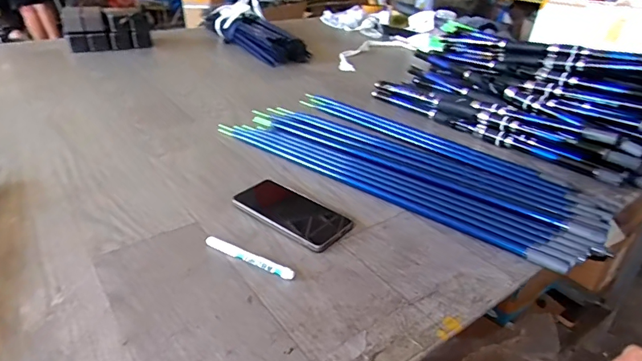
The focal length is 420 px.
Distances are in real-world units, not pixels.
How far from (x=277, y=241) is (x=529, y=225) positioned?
1.075 feet

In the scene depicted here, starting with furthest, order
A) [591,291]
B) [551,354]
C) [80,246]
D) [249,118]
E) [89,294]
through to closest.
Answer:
1. [591,291]
2. [551,354]
3. [249,118]
4. [80,246]
5. [89,294]

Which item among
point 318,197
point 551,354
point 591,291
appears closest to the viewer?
point 318,197

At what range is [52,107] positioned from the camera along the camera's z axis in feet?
2.85

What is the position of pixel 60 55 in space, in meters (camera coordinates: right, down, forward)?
(-0.728, -0.349, 1.222)

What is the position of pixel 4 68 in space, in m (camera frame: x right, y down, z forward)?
(-0.798, -0.282, 1.108)

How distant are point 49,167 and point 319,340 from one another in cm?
52.5

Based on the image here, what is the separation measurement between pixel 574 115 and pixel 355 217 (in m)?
0.48

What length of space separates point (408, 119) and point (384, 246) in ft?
1.58

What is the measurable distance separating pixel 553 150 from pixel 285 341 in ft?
1.91

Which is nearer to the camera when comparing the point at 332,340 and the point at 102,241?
the point at 332,340

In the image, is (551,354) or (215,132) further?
(551,354)

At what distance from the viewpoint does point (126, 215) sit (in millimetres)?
564

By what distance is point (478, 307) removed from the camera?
43.6 cm

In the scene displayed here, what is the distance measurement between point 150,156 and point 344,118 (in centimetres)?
37.2

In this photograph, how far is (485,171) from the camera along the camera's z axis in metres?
0.68

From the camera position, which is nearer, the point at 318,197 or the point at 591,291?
the point at 318,197

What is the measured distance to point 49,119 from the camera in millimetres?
819

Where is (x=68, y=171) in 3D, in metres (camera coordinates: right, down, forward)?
(-0.384, -0.014, 0.661)

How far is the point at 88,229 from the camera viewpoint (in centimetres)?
53.8

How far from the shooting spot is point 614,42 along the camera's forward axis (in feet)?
3.59

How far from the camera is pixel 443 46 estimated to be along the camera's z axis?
1.07 m

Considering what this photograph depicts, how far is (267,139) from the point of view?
0.78 metres
